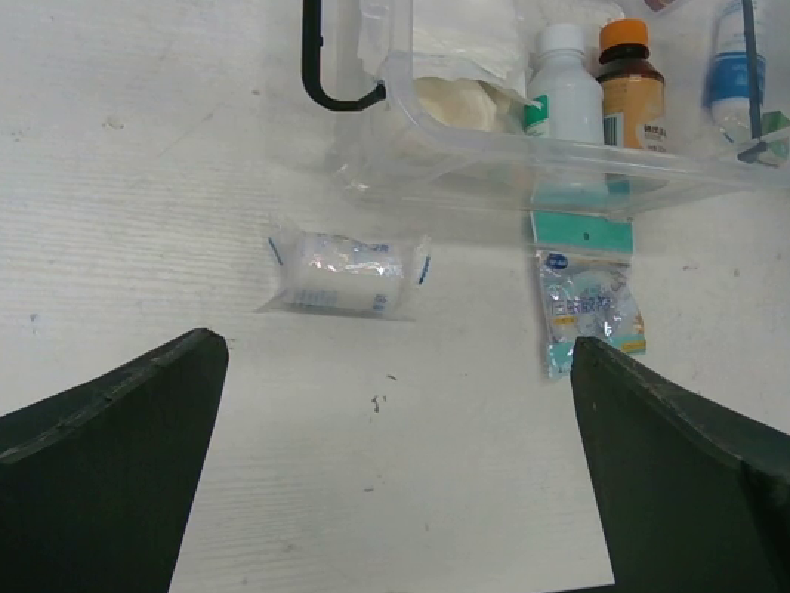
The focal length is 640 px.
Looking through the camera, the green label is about 359 mm away.
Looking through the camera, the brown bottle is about 369 mm away.
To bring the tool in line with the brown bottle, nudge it right.
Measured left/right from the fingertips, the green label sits 70 mm right.
